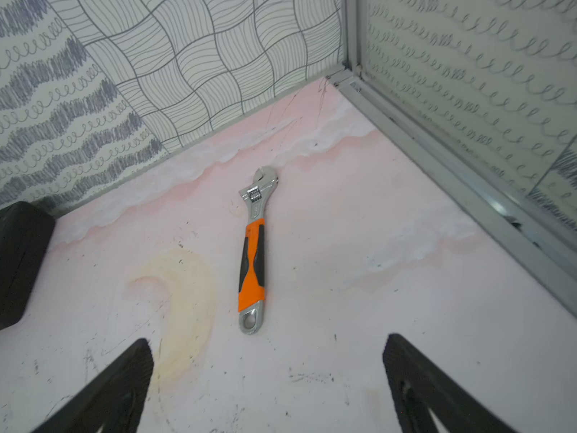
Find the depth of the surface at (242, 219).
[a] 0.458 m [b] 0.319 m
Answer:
b
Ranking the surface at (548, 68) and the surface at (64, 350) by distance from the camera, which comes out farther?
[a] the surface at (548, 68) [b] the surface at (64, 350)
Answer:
b
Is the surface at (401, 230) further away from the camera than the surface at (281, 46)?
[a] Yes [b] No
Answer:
b
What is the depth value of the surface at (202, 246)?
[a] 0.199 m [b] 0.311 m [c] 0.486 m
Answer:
b
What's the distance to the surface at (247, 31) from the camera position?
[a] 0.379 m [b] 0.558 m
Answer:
a
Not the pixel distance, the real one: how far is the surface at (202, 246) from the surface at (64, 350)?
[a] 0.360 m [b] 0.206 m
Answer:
b
